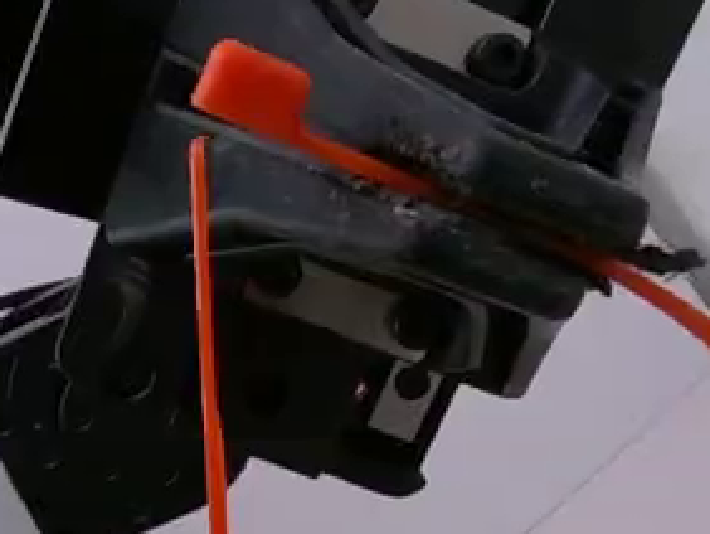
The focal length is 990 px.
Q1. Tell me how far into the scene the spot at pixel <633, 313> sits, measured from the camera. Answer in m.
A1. That's 0.890 m.

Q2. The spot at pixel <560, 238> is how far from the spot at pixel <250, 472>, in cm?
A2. Around 76.0 cm.

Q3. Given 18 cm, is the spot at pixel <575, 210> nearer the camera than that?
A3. Yes.

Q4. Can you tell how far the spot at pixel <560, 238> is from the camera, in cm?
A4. The camera is 7.9 cm from the spot at pixel <560, 238>.

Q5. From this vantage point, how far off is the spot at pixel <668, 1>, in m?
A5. 0.147 m, roughly.

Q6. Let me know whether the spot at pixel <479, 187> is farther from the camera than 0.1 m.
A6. No.

